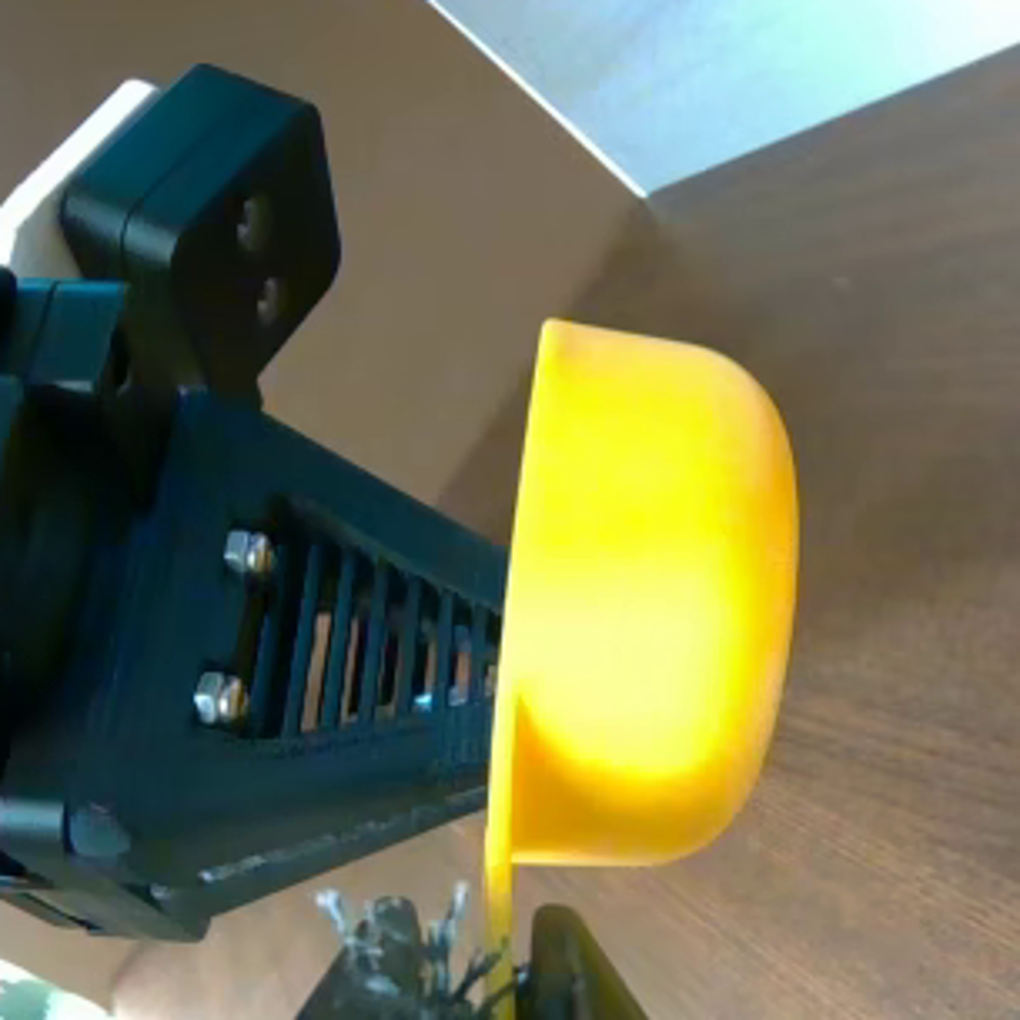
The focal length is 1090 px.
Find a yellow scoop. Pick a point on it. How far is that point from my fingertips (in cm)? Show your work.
Where the fingertips would meet: at (480, 955), depth ≈ 9.5 cm
Yellow scoop: at (650, 570), depth ≈ 10.5 cm
Forward = object depth − fingertip depth = 10.5 − 9.5 = 1.0 cm
Right of the fingertips ≈ 1.6 cm
Down from the fingertips ≈ -3.4 cm
Straight-line distance = √(forward² + right² + down²) = √(1.0² + 1.6² + (-3.4)²) = 3.9 cm
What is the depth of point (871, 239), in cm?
59.2
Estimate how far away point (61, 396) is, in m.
0.13
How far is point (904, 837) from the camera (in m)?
0.34
